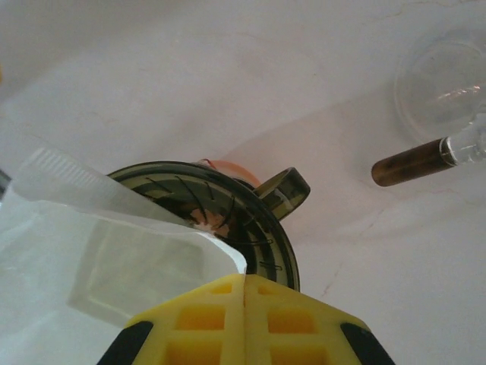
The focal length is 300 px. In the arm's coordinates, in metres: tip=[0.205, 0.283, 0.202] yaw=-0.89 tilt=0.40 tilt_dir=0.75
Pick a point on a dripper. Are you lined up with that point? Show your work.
Dripper: at (277, 236)
Where the gripper would land: (248, 250)
Offset right in the picture ≈ 0.012 m
Offset up in the picture ≈ 0.011 m
Picture right, in the arm's axes = (cos(yaw), sin(yaw)) = (cos(-0.89), sin(-0.89)) = (0.629, -0.777)
Picture up, in the arm's axes = (-sin(yaw), cos(yaw)) = (0.777, 0.629)
Move = offset right × picture right + offset up × picture up = 0.012 × (0.629, -0.777) + 0.011 × (0.777, 0.629) = (0.016, -0.002) m
New position = tip + move = (0.205, 0.283) + (0.016, -0.002) = (0.221, 0.281) m
Distance to move = √(0.016² + (-0.002)²) = 0.016 m
Lined up (within 0.02 m)? 0.016 < 0.02, so yes
